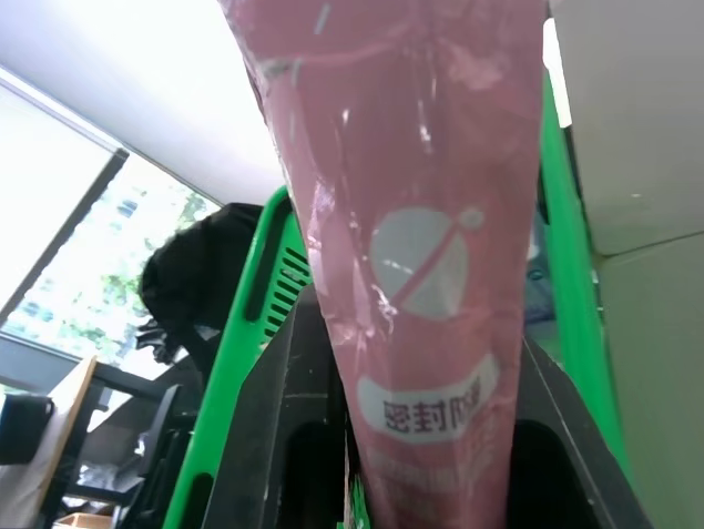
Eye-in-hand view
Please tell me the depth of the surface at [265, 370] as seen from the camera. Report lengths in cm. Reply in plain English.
The surface at [265, 370] appears at a camera distance of 6.5 centimetres.
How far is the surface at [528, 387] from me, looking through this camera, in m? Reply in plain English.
Looking through the camera, the surface at [528, 387] is about 0.066 metres away.
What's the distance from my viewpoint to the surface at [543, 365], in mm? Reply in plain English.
Relative to the camera, the surface at [543, 365] sits at a depth of 70 millimetres.
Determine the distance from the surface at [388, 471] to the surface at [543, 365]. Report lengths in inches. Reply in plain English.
The segment joining the surface at [388, 471] and the surface at [543, 365] has a length of 1.2 inches.
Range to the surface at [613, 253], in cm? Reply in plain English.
The distance from the camera to the surface at [613, 253] is 31.3 centimetres.
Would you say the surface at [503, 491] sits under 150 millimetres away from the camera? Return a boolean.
true
